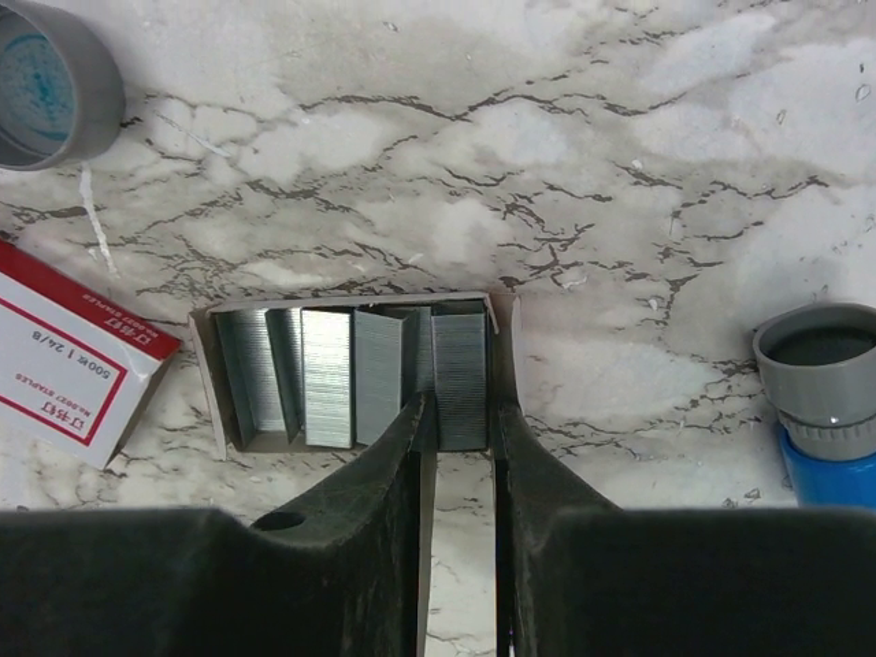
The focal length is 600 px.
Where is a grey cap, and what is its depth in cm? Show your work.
Pixel: (826, 352)
Endpoints: (817, 305), (841, 460)
Apparent size = sqrt((841 - 817)^2 + (460 - 305)^2) = 157 px
Physical size: about 3.9 cm
Distance = focal length * physical size / apparent size = 600 * 3.9 / 157 = 14.9 cm
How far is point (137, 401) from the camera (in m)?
0.15
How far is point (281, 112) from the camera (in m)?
0.13
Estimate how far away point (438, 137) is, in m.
0.14
